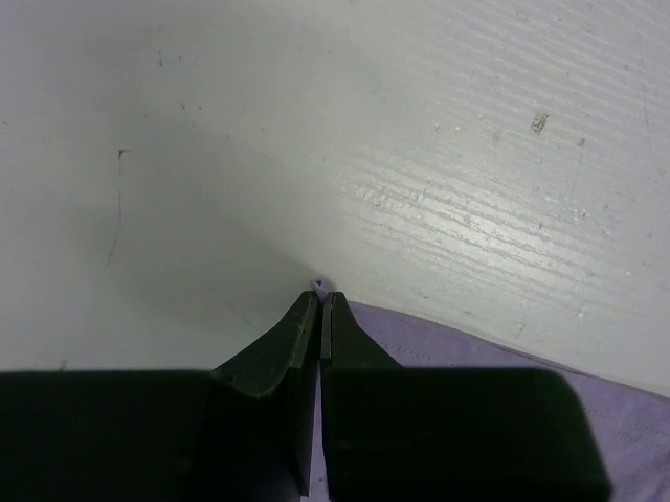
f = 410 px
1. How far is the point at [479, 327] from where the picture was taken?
Relative to the camera, the point at [479, 327] sits at a depth of 153 mm.
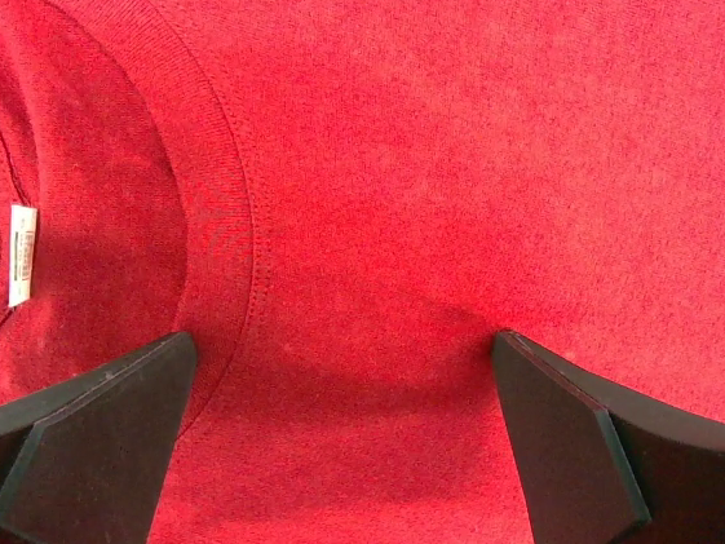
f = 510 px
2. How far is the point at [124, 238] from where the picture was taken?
Relative to the camera, the point at [124, 238] sits at a depth of 143 mm.
